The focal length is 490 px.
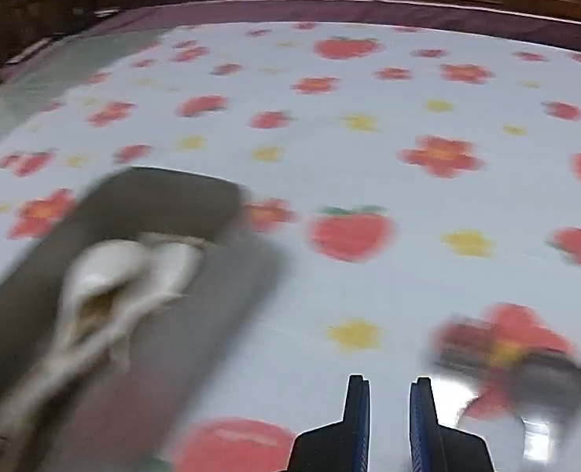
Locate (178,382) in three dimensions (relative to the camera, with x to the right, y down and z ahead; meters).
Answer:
(-0.054, 0.067, 0.217)

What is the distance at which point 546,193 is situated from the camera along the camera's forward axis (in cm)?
29.7

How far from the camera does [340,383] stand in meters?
0.220

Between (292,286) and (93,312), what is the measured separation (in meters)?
0.118

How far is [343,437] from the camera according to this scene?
0.301 ft

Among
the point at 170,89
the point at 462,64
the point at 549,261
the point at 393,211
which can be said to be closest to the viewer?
the point at 549,261

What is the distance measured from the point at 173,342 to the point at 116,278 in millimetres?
79

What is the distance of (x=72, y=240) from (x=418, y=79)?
0.355 m

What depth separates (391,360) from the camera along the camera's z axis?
22.3 centimetres

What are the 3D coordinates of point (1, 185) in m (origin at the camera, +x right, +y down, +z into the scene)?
(-0.322, -0.060, 0.466)

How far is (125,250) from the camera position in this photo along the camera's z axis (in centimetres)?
27.9

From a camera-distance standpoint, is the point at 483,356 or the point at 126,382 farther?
the point at 483,356

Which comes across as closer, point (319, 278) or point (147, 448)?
point (147, 448)

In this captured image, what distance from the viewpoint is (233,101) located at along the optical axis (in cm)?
48.6

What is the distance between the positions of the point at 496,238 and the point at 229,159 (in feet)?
0.727

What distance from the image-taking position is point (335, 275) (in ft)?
0.897

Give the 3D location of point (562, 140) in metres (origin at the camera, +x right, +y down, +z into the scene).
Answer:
(0.216, -0.082, 0.343)

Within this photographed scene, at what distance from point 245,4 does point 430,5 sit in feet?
1.811

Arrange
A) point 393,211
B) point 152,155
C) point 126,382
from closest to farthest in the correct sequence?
point 126,382, point 393,211, point 152,155

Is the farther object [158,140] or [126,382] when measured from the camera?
[158,140]

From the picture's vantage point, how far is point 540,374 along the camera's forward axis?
0.198 metres

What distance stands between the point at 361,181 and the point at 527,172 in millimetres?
122

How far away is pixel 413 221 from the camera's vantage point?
29.8 cm
